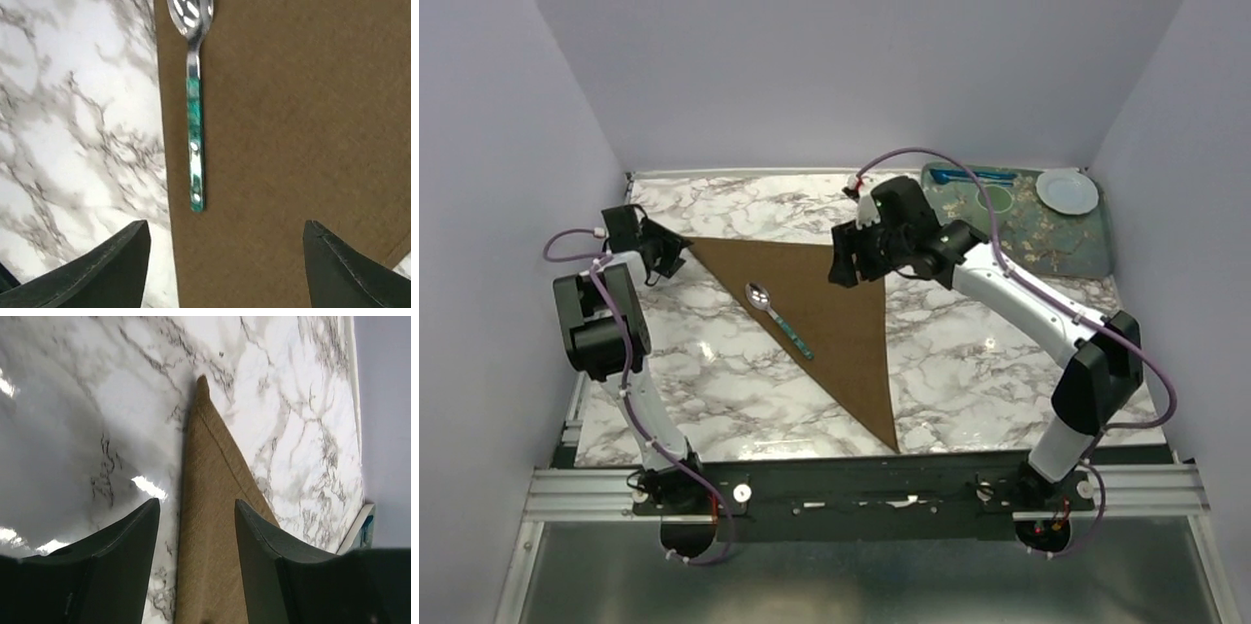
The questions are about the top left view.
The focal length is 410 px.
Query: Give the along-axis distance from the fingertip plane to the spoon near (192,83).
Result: 8.0 inches.
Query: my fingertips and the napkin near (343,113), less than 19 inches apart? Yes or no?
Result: Yes.
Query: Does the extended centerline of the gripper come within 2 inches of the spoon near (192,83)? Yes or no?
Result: No.
